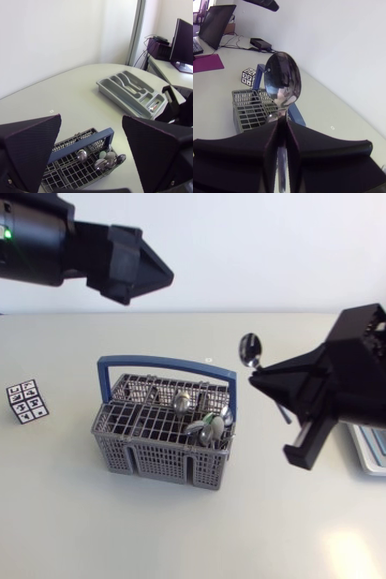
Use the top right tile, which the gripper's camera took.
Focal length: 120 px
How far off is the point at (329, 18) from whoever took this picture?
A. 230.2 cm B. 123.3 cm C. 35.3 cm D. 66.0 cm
D
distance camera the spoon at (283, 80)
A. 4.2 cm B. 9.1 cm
B
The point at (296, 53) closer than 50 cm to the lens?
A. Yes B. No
B
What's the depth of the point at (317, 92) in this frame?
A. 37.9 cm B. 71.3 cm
B
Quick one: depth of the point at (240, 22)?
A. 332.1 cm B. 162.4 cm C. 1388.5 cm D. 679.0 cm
B
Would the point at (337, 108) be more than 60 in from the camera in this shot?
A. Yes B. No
B
